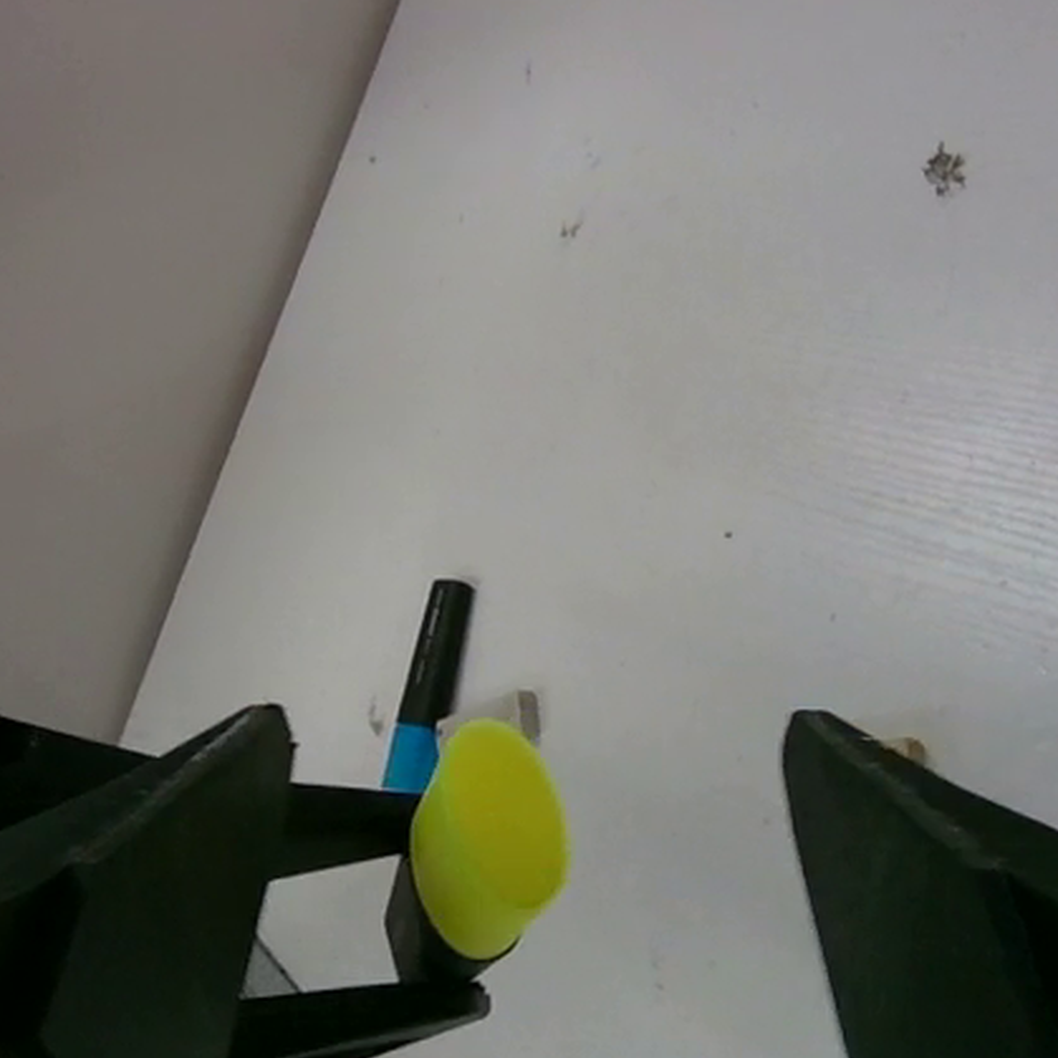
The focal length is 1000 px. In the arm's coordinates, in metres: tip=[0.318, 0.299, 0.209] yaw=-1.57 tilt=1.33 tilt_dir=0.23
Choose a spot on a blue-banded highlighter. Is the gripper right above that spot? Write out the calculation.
Blue-banded highlighter: pixel (420, 680)
Where the gripper would land: (1022, 856)
Gap right in the picture ≈ -0.253 m
Gap up in the picture ≈ 0.104 m
Picture right, in the arm's axes = (cos(yaw), sin(yaw)) = (cos(-1.57), sin(-1.57)) = (0.001, -1.000)
Picture up, in the arm's axes = (-sin(yaw), cos(yaw)) = (1.000, 0.001)
Move = gap right × picture right + gap up × picture up = -0.253 × (0.001, -1.000) + 0.104 × (1.000, 0.001) = (0.104, 0.253) m
Target = tip + move = (0.318, 0.299) + (0.104, 0.253) = (0.422, 0.552) m
Length of the move = √(0.104² + 0.253²) = 0.274 m
Lined up (within 0.02 m)? 0.274 ≥ 0.02, so no
